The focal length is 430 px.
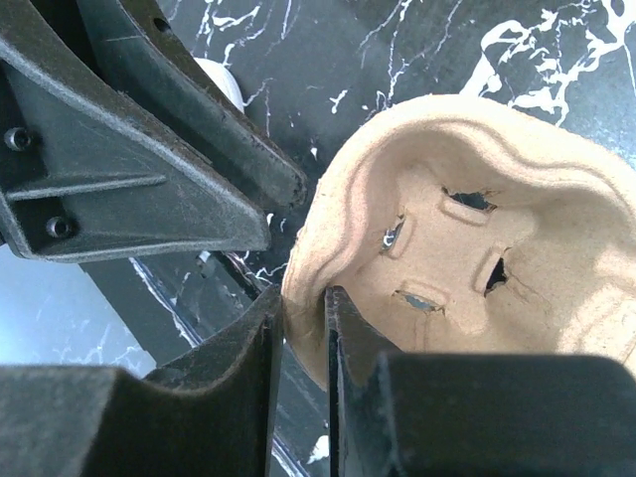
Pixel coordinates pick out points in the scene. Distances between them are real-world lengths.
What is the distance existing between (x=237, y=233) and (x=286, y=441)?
22.7 centimetres

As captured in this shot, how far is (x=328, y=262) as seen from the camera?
0.133m

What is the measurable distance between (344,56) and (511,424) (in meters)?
0.268

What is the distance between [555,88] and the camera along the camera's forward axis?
8.22 inches

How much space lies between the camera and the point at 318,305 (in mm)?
139

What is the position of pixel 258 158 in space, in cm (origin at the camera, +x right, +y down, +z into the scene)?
(-2.0, -2.7, 14.7)

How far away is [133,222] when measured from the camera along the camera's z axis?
14.3cm

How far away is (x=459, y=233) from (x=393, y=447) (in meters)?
0.146

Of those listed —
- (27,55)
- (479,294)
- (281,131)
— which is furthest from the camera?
(281,131)

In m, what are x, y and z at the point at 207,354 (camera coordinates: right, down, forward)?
(-0.022, 0.023, 0.085)

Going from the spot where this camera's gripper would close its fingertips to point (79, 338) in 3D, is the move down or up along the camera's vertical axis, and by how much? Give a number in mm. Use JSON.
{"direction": "down", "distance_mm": 80}

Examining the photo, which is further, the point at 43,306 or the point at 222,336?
the point at 43,306

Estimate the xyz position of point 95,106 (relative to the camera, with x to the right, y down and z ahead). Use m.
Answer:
(-0.061, -0.036, 0.120)

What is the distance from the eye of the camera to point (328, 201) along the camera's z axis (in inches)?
5.08

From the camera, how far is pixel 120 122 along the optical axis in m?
0.122

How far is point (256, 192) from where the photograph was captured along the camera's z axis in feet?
0.500

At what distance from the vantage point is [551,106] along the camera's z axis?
0.688 ft

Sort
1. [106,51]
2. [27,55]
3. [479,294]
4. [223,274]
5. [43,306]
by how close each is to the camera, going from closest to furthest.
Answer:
[27,55], [106,51], [479,294], [223,274], [43,306]

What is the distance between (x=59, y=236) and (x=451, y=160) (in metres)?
0.132

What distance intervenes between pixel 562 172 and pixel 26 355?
1.826ft

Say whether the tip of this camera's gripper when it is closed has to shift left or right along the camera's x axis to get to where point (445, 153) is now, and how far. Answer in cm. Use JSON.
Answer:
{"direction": "right", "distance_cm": 4.5}

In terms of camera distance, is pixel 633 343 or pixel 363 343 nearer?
pixel 363 343

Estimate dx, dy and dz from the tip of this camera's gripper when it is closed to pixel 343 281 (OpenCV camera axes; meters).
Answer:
(0.014, -0.004, 0.000)

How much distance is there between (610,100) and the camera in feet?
0.647

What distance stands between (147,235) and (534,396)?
134 millimetres

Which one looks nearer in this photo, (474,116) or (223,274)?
(474,116)

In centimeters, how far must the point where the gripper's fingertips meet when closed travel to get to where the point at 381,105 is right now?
15.1
